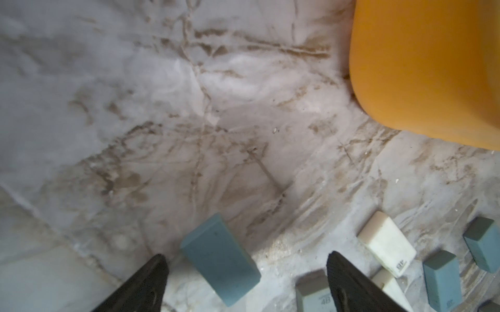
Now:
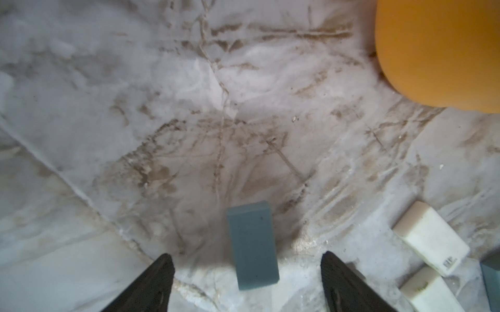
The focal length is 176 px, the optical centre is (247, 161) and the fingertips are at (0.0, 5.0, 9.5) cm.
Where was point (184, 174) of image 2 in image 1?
[158, 182]
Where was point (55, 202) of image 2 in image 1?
out of view
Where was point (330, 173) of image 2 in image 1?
[306, 184]
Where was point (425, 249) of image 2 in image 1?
[383, 254]
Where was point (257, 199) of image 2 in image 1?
[235, 209]
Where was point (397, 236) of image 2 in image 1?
[360, 243]
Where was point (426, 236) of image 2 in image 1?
[384, 242]
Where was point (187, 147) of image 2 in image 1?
[162, 152]
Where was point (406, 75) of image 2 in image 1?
[374, 98]
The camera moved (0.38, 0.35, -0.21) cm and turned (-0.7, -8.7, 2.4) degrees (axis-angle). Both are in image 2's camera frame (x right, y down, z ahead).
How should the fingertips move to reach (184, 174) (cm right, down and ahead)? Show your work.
Match in image 1: (158, 182)
Lens distortion: small
Without the rotation = (158, 182) rotated by (0.7, 8.7, -2.4) degrees = (190, 182)
Shift in y = 182 − 174 = 8 px, too small to triangulate
Depth ≈ 9.9 cm
Right of the camera = (x − centre x) × depth / focal length = (184 − 247) × 9.9 / 176 = -3.5 cm
Down from the camera = (y − centre y) × depth / focal length = (174 − 161) × 9.9 / 176 = 0.7 cm
From the fingertips = (right, down, depth) − fingertips = (-3.5, 0.7, 9.9) − (0.0, 5.0, 9.5) = (-3.5, -4.3, 0.4) cm
Between the fingers? no
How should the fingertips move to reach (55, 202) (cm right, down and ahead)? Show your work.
Match in image 1: out of view, so can't triangulate
Depth ≈ 9.6 cm
Right of the camera = (x − centre x) × depth / focal length = (55 − 247) × 9.6 / 176 = -10.5 cm
Down from the camera = (y − centre y) × depth / focal length = (202 − 161) × 9.6 / 176 = 2.2 cm
From the fingertips = (right, down, depth) − fingertips = (-10.5, 2.2, 9.6) − (0.0, 5.0, 9.5) = (-10.5, -2.8, 0.1) cm
Between the fingers? no
